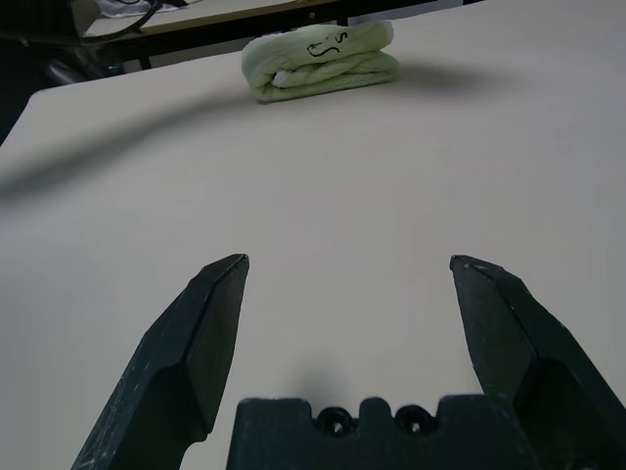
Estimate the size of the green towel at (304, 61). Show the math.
True span: about 15.7 cm
Edges: (243, 72), (381, 48)
Apparent span = sqrt((381 - 243)^2 + (72 - 48)^2) = 140 px
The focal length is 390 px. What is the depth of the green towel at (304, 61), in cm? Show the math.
Depth = focal length * true span / apparent span = 390 * 15.7 / 140 = 43.7 cm
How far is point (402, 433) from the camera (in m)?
0.061
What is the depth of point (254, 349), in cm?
17.4
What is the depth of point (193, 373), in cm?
8.2
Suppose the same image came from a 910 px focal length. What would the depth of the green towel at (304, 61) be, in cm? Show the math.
Depth = focal length * true span / apparent span = 910 * 15.7 / 140 = 102.0 cm
